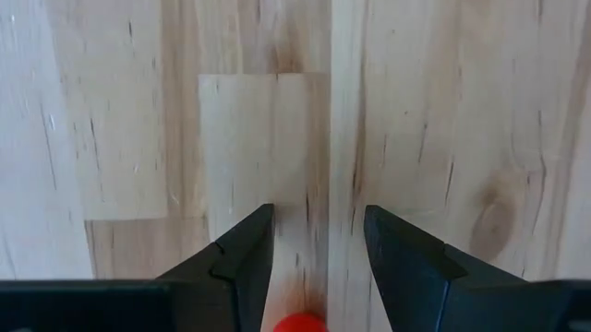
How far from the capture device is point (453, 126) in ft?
0.334

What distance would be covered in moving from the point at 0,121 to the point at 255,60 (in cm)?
8.0

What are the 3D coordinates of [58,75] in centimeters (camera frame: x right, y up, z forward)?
(-7.2, 2.8, 8.9)

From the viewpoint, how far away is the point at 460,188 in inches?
4.27

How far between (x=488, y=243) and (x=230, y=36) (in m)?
0.120

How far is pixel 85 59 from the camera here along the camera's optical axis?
8.9cm

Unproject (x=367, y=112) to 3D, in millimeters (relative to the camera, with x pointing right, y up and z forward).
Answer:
(23, 19, 98)

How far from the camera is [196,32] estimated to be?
3.49 inches

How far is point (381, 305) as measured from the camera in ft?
0.390

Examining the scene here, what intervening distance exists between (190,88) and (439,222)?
9.9 cm

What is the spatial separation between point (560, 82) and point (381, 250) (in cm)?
8.4

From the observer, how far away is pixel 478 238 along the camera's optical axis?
114 millimetres

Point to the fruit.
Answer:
(300,324)

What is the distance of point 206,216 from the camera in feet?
0.342

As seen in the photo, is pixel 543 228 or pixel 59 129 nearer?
pixel 59 129

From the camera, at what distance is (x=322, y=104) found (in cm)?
9.6
